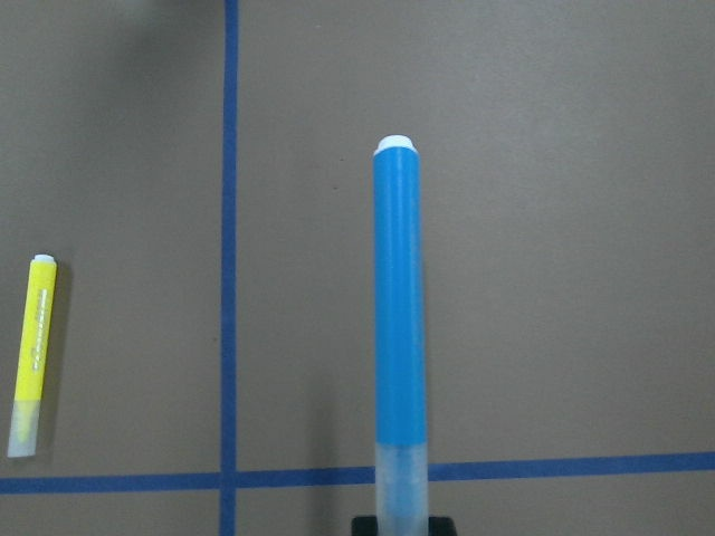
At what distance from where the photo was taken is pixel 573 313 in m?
0.319

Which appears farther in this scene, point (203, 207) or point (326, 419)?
point (203, 207)

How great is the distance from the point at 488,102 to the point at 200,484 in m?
0.314

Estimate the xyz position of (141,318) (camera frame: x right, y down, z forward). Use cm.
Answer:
(-14.6, 3.6, 34.9)

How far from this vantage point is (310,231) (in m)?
0.349

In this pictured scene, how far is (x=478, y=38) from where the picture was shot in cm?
36.3

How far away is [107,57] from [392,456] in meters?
0.385

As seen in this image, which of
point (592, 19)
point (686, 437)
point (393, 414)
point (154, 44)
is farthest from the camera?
point (154, 44)

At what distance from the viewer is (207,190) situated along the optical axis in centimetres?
36.4

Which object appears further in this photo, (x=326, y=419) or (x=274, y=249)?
(x=274, y=249)

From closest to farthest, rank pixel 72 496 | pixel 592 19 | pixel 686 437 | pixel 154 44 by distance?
pixel 686 437
pixel 72 496
pixel 592 19
pixel 154 44

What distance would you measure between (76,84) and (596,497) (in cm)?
45.7

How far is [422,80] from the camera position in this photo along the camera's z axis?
0.362 metres

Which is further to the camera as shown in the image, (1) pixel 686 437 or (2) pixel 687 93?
(2) pixel 687 93

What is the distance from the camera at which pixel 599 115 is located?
0.343 m

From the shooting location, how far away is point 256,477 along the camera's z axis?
32.0 centimetres

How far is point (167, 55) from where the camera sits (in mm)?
390

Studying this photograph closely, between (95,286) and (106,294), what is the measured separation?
0.034 feet

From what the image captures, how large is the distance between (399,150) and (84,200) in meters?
0.295

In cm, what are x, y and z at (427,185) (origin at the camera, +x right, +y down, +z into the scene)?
(4.7, -5.4, 34.7)

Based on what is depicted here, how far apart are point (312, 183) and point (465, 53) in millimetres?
142

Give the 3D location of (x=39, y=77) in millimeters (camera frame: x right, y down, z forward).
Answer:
(-247, -146, 398)

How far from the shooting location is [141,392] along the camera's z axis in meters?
0.339
